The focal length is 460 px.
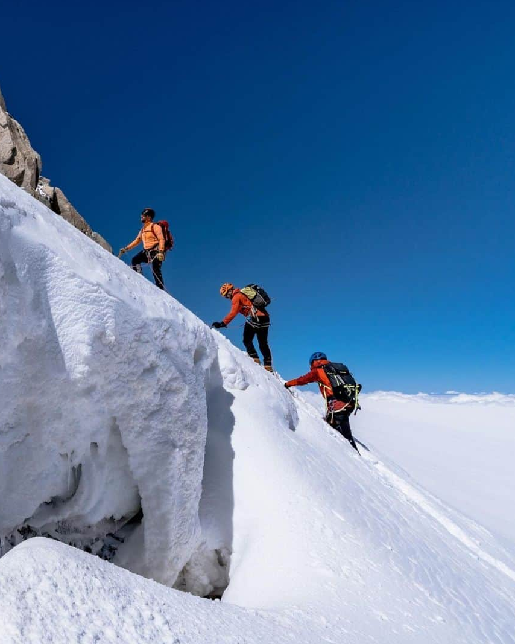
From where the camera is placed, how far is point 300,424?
7.46m

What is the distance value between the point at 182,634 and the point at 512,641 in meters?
4.37

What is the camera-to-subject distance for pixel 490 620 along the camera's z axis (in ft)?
16.8

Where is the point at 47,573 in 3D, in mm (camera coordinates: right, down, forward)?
(-1083, 1301, 2308)

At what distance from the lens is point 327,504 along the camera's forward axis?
5.21 m

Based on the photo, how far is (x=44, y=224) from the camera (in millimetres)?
3419

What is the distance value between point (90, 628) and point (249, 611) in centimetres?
129

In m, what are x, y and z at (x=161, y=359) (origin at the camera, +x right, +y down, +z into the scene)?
(-0.84, 0.33, 3.99)

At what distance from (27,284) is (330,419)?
8.17 metres

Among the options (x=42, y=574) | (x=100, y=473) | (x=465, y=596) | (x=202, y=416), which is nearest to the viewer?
(x=42, y=574)

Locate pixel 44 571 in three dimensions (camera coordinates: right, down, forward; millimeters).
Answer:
(-1098, 1291, 2306)

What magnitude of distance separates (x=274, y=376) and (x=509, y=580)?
16.5 feet

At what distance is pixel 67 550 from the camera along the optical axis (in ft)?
8.44

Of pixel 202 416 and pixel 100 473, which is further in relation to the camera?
pixel 202 416

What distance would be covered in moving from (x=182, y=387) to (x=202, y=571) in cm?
194

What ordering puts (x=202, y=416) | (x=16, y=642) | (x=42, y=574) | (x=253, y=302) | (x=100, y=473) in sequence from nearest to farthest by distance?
1. (x=16, y=642)
2. (x=42, y=574)
3. (x=100, y=473)
4. (x=202, y=416)
5. (x=253, y=302)

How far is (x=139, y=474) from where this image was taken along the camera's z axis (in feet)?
12.9

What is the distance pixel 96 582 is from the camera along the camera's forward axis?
2.43 meters

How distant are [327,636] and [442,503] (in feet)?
30.6

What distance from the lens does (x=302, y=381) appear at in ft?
33.0

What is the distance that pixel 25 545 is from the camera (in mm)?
2502

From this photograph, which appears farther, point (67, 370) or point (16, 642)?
point (67, 370)

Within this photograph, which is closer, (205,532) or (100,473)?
(100,473)
